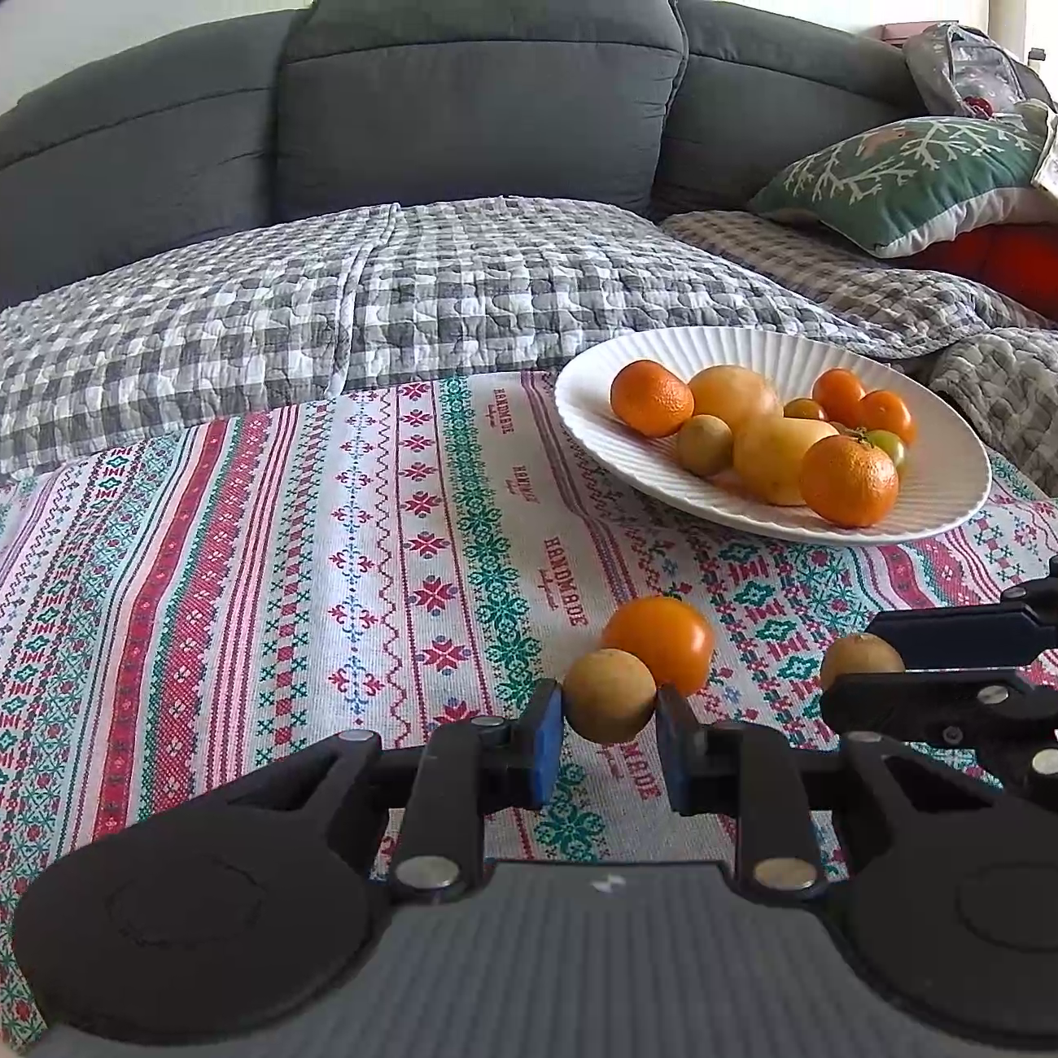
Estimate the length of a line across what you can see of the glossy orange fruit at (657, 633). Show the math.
Physical size ~ 3.5 cm
Edge pixels: (619, 607), (710, 670)
Size in the image = sqrt((710 - 619)**2 + (670 - 607)**2) = 111 px
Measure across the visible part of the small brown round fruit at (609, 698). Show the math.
Physical size ~ 2.5 cm
Edge pixels: (609, 649), (609, 744)
Size in the image = 744 - 649 = 95 px
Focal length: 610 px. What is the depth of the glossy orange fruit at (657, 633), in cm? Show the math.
Distance = focal length * physical size / size in the image = 610 * 3.5 / 111 = 19.2 cm
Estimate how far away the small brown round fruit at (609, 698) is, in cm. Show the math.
Distance = focal length * physical size / size in the image = 610 * 2.5 / 95 = 16.1 cm
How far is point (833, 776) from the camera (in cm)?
9.4
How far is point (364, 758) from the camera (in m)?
0.088
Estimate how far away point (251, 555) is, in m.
0.227
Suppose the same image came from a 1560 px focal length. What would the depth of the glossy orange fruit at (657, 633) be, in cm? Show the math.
Distance = focal length * physical size / size in the image = 1560 * 3.5 / 111 = 49.2 cm
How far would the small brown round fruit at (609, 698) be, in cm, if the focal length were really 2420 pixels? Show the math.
Distance = focal length * physical size / size in the image = 2420 * 2.5 / 95 = 63.7 cm
